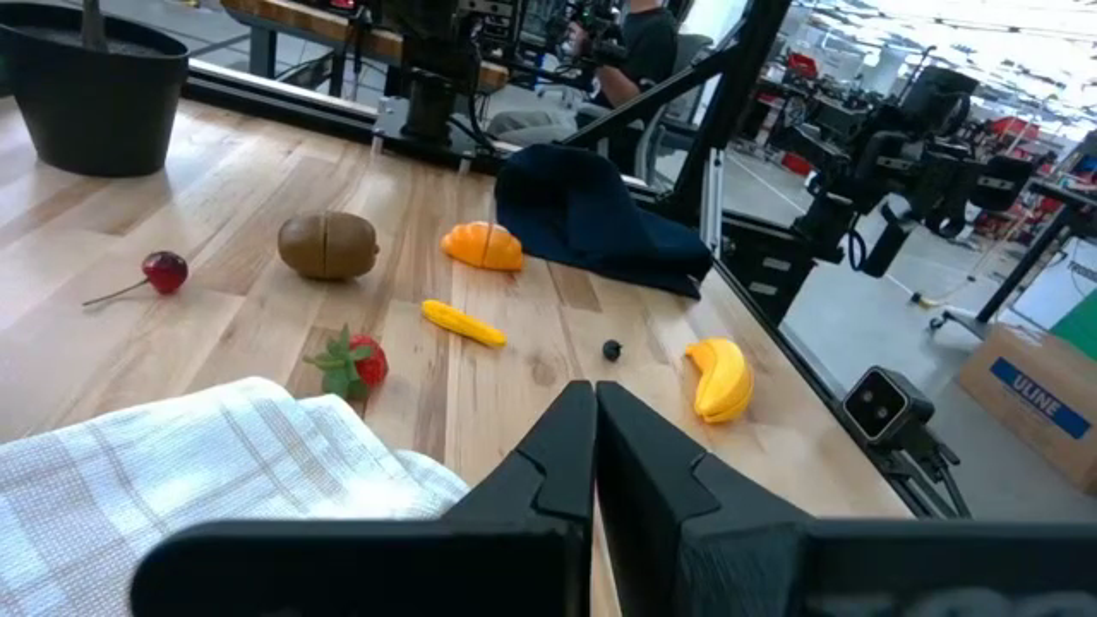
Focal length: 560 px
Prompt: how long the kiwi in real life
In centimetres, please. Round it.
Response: Approximately 6 centimetres

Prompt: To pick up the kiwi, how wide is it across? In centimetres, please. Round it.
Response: Approximately 4 centimetres

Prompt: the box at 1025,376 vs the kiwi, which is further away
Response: The box

